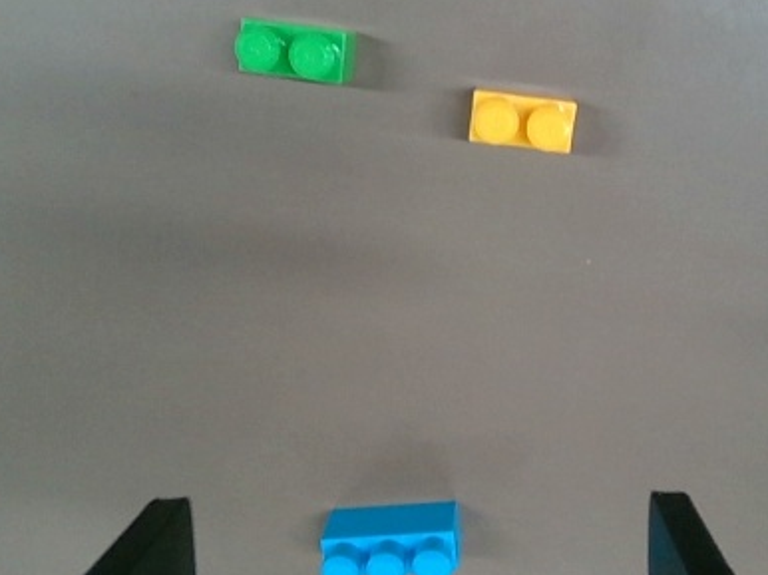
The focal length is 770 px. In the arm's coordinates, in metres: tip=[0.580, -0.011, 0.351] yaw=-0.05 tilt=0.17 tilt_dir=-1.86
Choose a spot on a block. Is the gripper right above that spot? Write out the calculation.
Block: pixel (390, 542)
Where the gripper would land: (479, 177)
Error right in the picture ~ -0.064 m
Error up in the picture ~ -0.248 m
Picture right, in the arm's axes = (cos(yaw), sin(yaw)) = (cos(-0.05), sin(-0.05)) = (0.999, -0.050)
Picture up, in the arm's axes = (-sin(yaw), cos(yaw)) = (0.050, 0.999)
Move = error right * picture right + error up * picture up = -0.064 * (0.999, -0.050) + (-0.248) * (0.050, 0.999) = (-0.076, -0.245) m
New position = tip + move = (0.580, -0.011) + (-0.076, -0.245) = (0.504, -0.256) m
Distance to move = sqrt((-0.076)**2 + (-0.245)**2) = 0.257 m
Lined up (within 0.02 m)? 0.257 >= 0.02, so no
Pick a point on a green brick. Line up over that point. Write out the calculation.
Green brick: pixel (271, 48)
Where the gripper would land: (479, 177)
Error right in the picture ~ -0.116 m
Error up in the picture ~ 0.087 m
Picture right, in the arm's axes = (cos(yaw), sin(yaw)) = (cos(-0.05), sin(-0.05)) = (0.999, -0.050)
Picture up, in the arm's axes = (-sin(yaw), cos(yaw)) = (0.050, 0.999)
Move = error right * picture right + error up * picture up = -0.116 * (0.999, -0.050) + 0.087 * (0.050, 0.999) = (-0.112, 0.093) m
New position = tip + move = (0.580, -0.011) + (-0.112, 0.093) = (0.468, 0.082) m
Distance to move = sqrt((-0.112)**2 + 0.093**2) = 0.146 m
Already lined up (within 0.02 m)? 0.146 >= 0.02, so no
